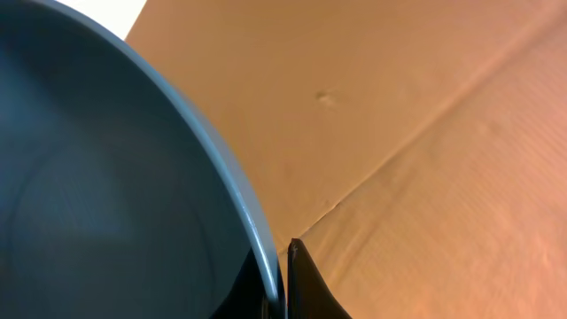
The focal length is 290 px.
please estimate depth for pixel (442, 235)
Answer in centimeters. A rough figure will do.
Measured from the camera, pixel (442, 235) is 36 centimeters away.
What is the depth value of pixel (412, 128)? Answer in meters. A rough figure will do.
The camera sees pixel (412, 128) at a depth of 0.35 meters.
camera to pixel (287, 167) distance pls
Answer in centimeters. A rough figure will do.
Along the camera's viewing axis, pixel (287, 167) is 41 centimeters out.
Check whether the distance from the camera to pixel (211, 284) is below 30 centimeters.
yes
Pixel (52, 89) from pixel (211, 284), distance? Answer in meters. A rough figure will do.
The distance of pixel (52, 89) from pixel (211, 284) is about 0.11 meters.
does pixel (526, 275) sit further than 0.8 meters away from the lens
no
